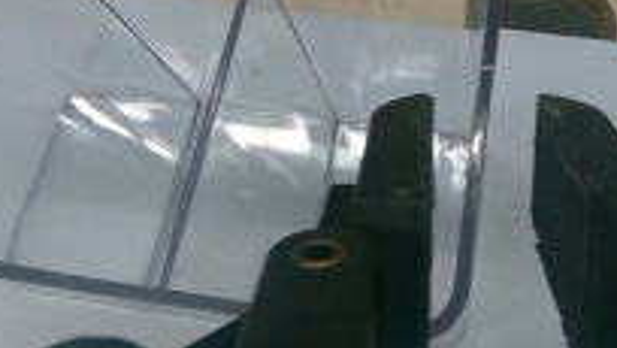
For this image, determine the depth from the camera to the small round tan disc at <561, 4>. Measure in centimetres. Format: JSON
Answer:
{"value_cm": 21.4}
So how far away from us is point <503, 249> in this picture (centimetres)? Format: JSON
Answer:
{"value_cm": 17.0}
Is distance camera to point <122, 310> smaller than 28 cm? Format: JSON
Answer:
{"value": true}
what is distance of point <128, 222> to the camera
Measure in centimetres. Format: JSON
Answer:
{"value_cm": 19.8}
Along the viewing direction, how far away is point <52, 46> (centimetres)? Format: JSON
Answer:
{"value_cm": 22.1}
